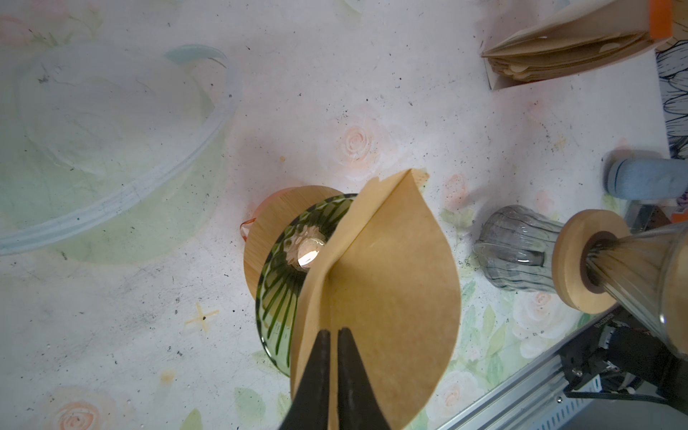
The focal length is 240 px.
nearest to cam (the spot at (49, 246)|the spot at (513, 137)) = spot at (49, 246)
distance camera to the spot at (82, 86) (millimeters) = 222
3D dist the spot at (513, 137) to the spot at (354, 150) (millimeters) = 241
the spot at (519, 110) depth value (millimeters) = 346
